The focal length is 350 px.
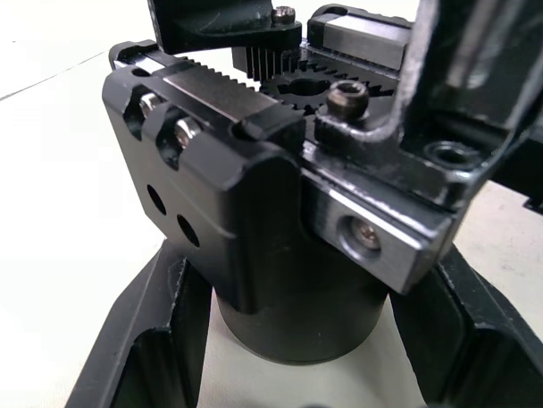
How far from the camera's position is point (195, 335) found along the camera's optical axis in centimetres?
6.9

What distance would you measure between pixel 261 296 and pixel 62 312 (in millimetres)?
68

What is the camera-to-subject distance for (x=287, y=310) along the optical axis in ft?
0.229

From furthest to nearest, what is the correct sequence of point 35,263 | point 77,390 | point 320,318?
point 35,263
point 320,318
point 77,390

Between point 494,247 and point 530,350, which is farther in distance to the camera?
point 494,247

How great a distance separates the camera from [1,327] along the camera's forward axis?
0.093 meters

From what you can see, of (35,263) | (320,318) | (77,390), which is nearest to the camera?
(77,390)

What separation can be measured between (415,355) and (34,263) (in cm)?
11.1

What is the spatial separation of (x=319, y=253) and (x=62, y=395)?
0.071 meters

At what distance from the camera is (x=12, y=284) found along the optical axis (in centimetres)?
10.3

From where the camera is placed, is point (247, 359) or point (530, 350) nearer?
point (530, 350)

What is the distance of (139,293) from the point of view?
0.208ft

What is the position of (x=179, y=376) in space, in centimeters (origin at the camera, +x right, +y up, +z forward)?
(-1.7, -3.1, 6.3)

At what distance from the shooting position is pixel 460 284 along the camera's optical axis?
2.49 inches

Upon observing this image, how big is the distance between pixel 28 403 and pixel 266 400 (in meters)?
0.055

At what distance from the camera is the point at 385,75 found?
66 millimetres

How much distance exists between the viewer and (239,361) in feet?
0.299

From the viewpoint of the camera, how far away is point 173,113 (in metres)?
0.056

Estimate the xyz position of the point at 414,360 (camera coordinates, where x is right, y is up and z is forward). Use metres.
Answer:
(0.030, -0.033, 0.074)

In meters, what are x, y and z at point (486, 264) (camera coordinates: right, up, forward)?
(0.069, -0.019, 0.113)

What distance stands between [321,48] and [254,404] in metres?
0.083

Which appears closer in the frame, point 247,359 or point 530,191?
point 530,191

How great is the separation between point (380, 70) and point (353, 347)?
6.7 centimetres
